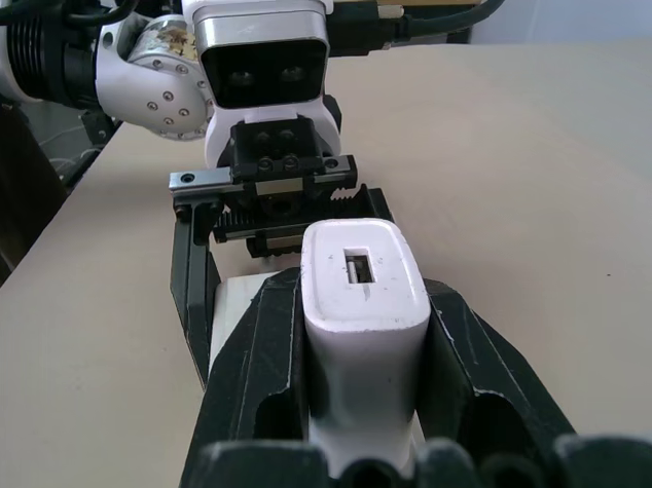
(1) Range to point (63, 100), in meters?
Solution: 0.231
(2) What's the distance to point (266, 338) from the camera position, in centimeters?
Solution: 6.7
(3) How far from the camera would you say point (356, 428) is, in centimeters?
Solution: 8.0
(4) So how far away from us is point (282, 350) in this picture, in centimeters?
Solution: 6.4
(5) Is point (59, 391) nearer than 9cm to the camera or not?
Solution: No
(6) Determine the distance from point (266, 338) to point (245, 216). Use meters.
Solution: 0.115
